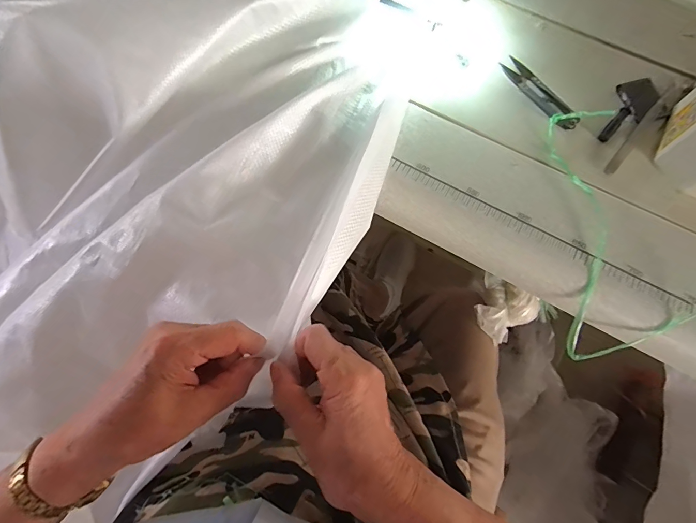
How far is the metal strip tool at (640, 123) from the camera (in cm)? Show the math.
Edges: (628, 82), (613, 173)
Physical span across the view ≈ 8.9 cm
Apparent span = √((628 − 613)² + (173 − 82)²) = 92 px
Focal length ≈ 380 px
Depth = focal length × physical span ÷ apparent span = 380 × 8.9 ÷ 92 = 36.8 cm
